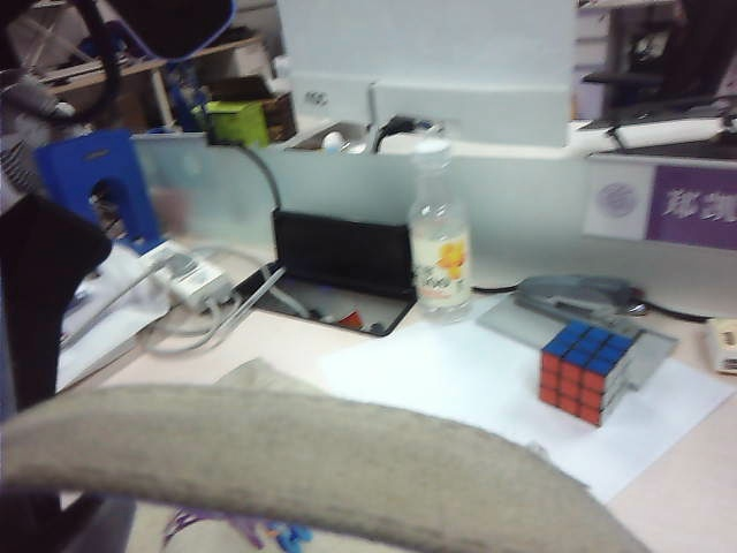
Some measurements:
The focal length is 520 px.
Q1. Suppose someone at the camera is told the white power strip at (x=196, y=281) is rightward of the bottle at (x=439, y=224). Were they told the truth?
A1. no

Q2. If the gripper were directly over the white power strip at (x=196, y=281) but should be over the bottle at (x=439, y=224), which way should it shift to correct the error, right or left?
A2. right

